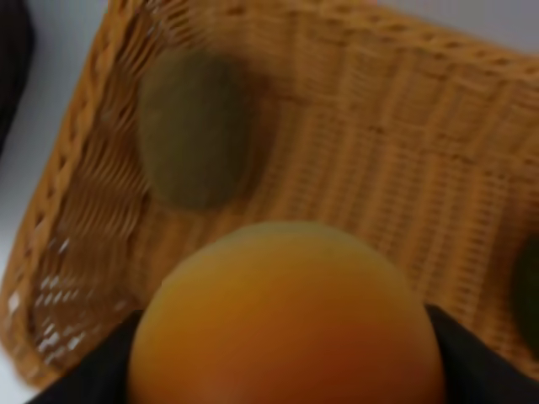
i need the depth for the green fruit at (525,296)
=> 248 mm
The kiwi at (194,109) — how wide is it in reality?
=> 52 mm
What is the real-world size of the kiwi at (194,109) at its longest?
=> 73 mm
